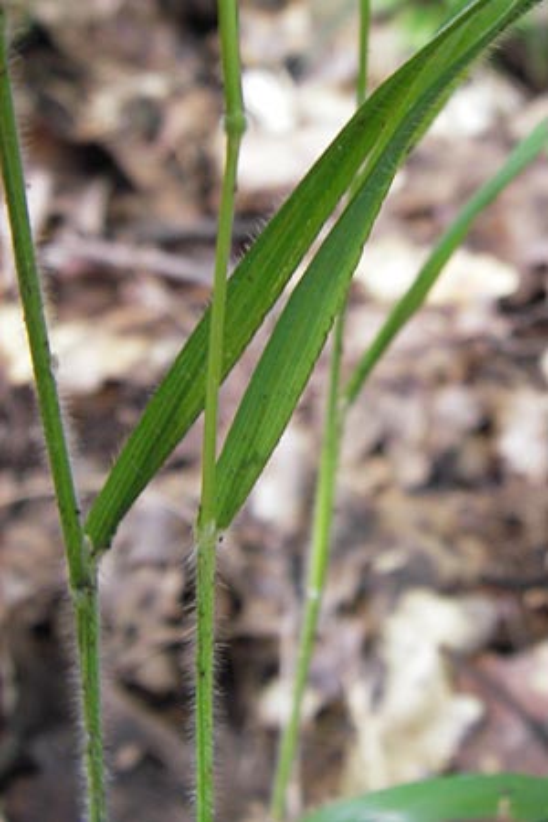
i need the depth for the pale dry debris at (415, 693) Around 65.1 centimeters.
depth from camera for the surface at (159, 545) The camera is 69.5 centimeters from the surface at (159, 545).
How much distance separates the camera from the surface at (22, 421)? Its depth is about 73.7 centimeters.
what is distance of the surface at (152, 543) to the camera The camera is 69.6 centimeters from the surface at (152, 543).
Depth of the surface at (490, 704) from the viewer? The depth is 64.4 centimeters.
